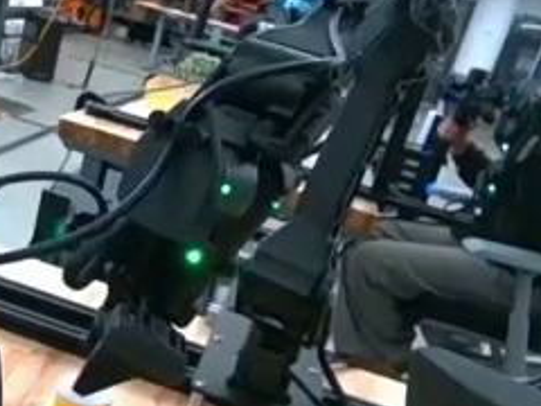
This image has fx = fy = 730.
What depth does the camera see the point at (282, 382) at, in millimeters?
It's 713 mm away.

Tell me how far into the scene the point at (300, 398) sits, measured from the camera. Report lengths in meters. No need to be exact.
0.72 m.

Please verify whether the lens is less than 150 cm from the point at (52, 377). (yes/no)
yes

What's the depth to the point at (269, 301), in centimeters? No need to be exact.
Maybe 69 cm.

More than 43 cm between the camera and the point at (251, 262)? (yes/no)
yes

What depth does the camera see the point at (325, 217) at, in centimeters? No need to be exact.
Roughly 65 cm.

